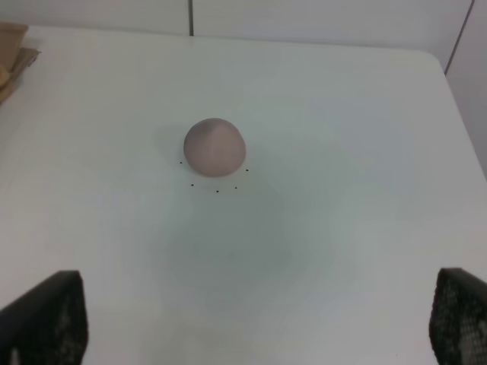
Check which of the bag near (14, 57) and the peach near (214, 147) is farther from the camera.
the bag
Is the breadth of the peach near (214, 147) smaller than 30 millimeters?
no
